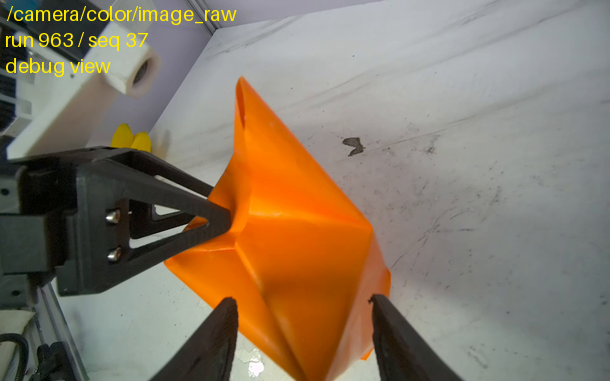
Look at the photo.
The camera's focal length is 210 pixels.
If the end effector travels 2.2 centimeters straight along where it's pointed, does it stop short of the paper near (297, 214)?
yes
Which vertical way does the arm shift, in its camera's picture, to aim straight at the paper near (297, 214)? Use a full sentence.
In the wrist camera image, pointing straight at the paper near (297, 214) requires the gripper to move up.
